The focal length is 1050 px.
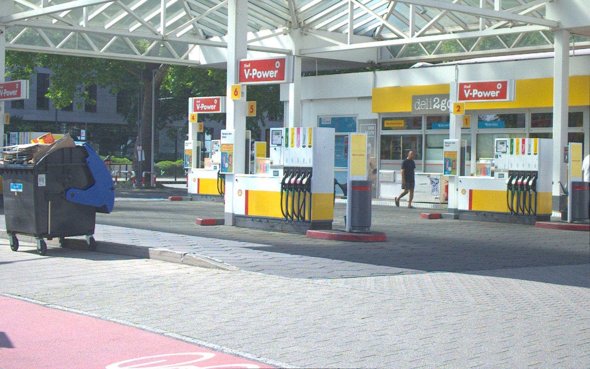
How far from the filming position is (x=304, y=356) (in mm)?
7568

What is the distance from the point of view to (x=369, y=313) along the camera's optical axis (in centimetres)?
922

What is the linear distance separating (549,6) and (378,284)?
63.5ft

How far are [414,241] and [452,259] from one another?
10.7ft

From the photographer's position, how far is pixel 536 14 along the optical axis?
2914 centimetres

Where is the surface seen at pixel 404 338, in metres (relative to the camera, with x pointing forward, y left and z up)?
(8.20, -0.87, -1.22)

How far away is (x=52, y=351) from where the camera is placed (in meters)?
7.89

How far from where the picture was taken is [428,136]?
33731 mm

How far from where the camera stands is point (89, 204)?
1430cm

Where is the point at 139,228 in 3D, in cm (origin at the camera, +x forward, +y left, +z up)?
(1962, 286, -89)

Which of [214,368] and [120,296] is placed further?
[120,296]

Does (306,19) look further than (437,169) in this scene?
Yes

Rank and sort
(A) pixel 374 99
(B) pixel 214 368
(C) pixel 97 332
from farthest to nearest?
(A) pixel 374 99, (C) pixel 97 332, (B) pixel 214 368

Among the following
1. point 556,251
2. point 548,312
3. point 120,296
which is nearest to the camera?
point 548,312

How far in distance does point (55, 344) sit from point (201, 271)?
163 inches

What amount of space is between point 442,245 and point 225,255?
469 cm

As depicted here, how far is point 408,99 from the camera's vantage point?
1323 inches

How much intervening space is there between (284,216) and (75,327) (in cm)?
1115

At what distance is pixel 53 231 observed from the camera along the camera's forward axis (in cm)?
1409

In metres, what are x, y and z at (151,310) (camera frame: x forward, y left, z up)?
(9.54, 1.28, -1.17)

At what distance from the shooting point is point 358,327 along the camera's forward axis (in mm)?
8601

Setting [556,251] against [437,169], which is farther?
[437,169]

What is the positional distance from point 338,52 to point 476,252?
2136 centimetres
